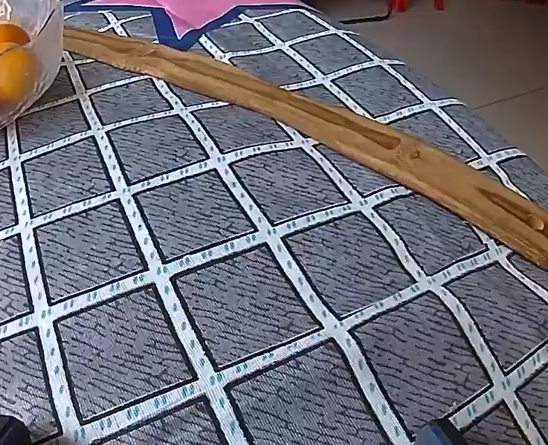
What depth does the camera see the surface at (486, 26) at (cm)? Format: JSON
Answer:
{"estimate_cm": 204.7}
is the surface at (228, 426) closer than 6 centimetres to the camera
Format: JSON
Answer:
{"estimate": false}
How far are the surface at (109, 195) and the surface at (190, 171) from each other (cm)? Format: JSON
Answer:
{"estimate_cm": 3.3}
